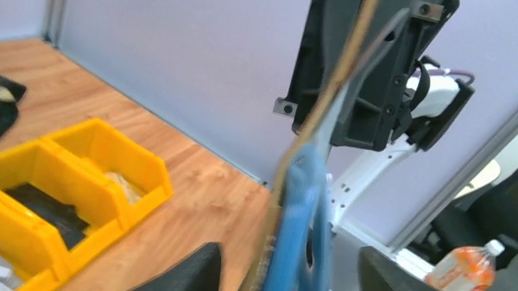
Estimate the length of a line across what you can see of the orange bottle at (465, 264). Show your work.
Actual size: about 10.3 cm
Edge pixels: (453, 250), (485, 288)
Size in the image = sqrt((485 - 453)^2 + (288 - 250)^2) = 50 px
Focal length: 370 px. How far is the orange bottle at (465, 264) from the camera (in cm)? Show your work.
Depth = focal length * actual size / size in the image = 370 * 10.3 / 50 = 76.2 cm
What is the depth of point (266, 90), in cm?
87.5
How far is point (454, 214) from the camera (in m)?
2.573
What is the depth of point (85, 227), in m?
0.547
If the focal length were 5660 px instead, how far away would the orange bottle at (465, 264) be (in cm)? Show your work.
Depth = focal length * actual size / size in the image = 5660 * 10.3 / 50 = 1166.0 cm
